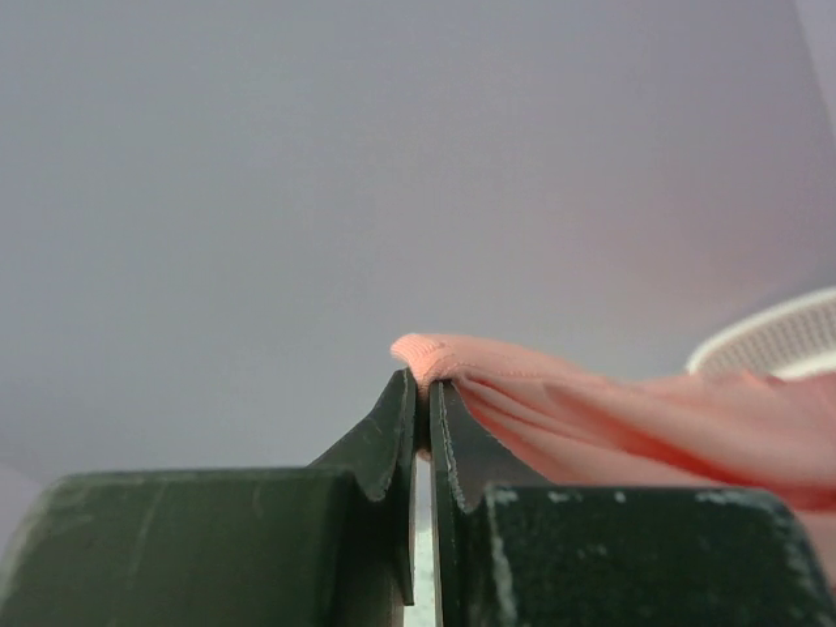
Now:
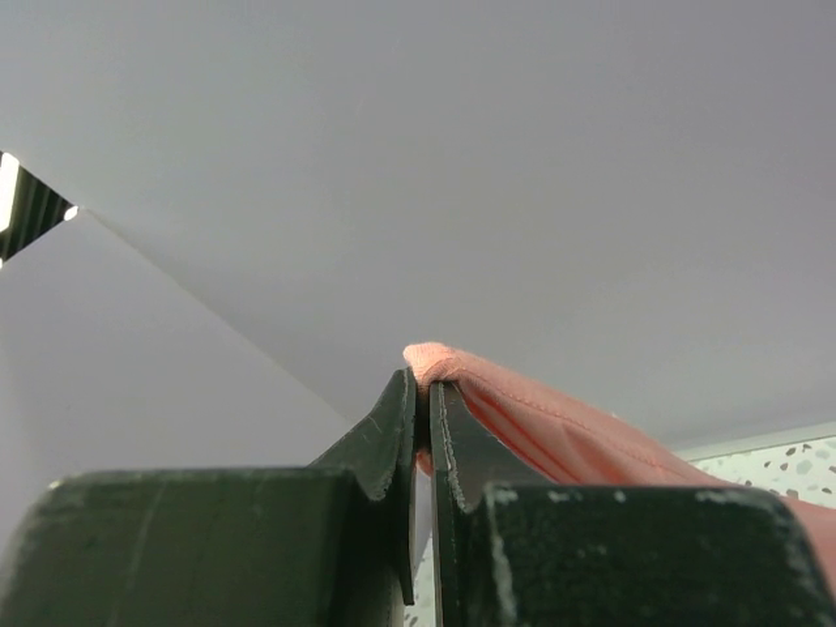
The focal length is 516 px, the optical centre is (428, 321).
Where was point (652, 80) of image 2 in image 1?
[386, 160]
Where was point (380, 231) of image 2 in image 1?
[129, 309]
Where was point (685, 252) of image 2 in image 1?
[438, 311]
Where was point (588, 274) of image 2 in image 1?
[356, 338]
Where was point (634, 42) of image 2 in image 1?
[365, 126]
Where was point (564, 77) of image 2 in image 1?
[306, 154]
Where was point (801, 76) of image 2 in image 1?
[502, 162]
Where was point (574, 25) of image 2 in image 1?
[308, 107]
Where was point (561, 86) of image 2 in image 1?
[304, 162]
